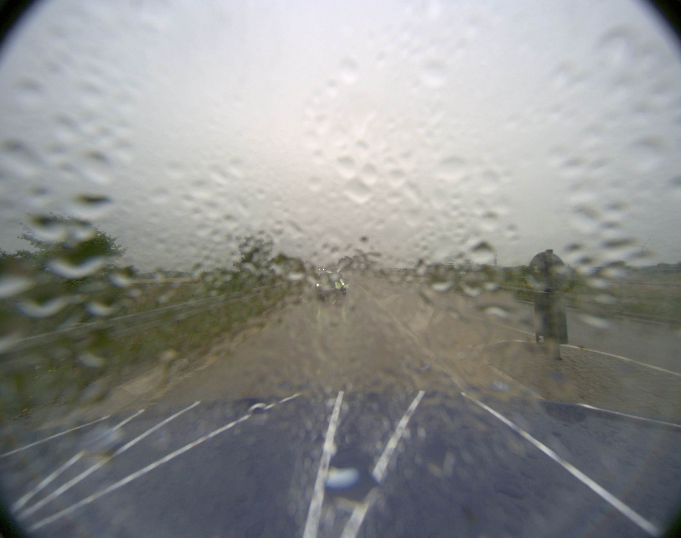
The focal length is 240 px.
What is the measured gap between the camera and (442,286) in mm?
18160

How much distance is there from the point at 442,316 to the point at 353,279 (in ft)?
73.5

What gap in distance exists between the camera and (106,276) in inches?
304

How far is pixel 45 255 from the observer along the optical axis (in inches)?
268

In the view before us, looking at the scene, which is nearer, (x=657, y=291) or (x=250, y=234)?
(x=657, y=291)

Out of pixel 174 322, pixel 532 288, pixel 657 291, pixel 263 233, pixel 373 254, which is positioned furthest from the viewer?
pixel 373 254

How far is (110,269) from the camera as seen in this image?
8.93 m

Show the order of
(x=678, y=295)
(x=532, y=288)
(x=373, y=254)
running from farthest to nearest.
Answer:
(x=373, y=254), (x=678, y=295), (x=532, y=288)

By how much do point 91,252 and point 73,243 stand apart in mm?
663

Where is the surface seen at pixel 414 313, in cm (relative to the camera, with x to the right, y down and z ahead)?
(262, 151, 857)

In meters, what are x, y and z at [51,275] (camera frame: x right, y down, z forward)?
(-9.45, 0.12, 7.79)

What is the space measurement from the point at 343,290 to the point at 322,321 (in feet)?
22.8

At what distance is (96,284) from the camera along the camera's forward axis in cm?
746

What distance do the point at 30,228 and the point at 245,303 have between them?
689cm

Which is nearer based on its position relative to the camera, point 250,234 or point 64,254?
point 64,254

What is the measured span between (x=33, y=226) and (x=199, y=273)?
4.74 metres

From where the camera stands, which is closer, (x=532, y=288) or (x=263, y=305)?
(x=532, y=288)

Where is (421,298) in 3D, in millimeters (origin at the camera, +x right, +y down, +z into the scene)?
(4339, 1429, 12963)

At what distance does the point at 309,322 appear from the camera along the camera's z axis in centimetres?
762

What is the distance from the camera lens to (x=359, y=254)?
77632 millimetres

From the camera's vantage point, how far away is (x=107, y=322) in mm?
8309

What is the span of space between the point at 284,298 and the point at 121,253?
6576mm

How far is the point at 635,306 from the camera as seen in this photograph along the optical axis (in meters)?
7.51
